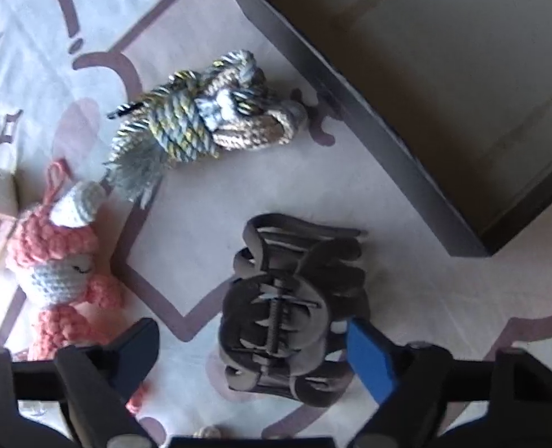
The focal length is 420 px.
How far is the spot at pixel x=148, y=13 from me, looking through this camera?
244 mm.

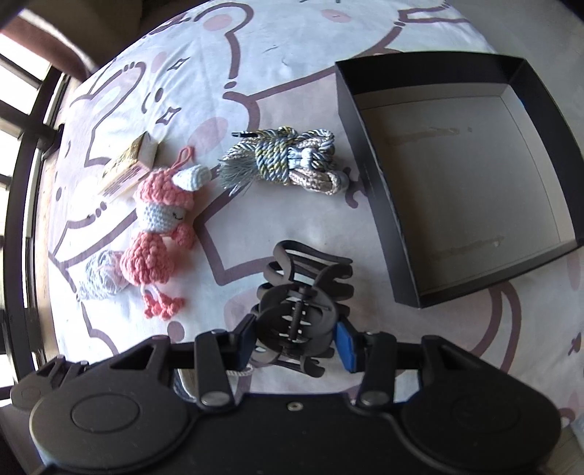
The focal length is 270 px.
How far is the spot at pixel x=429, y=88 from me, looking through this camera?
193 mm.

